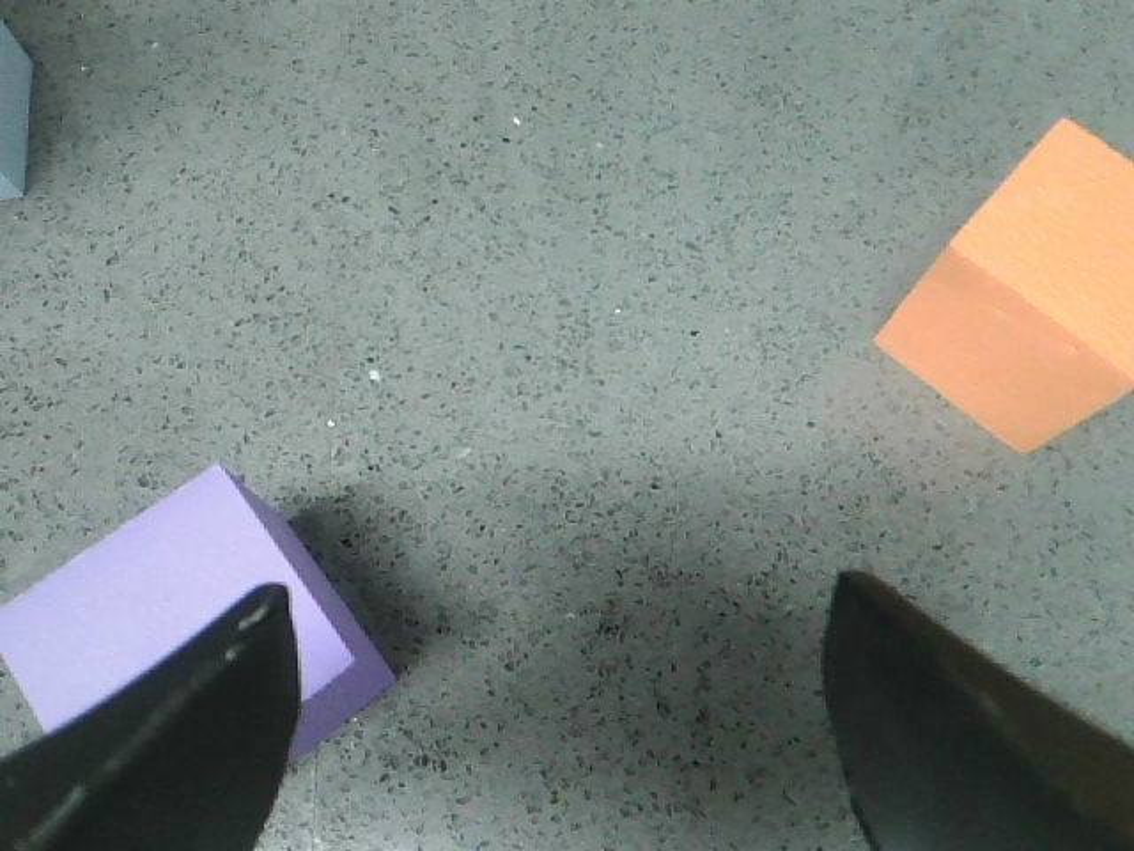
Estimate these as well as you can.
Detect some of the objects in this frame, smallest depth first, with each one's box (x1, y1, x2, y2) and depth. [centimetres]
1. purple box: [0, 466, 395, 759], 19.8 cm
2. orange box: [875, 119, 1134, 452], 23.8 cm

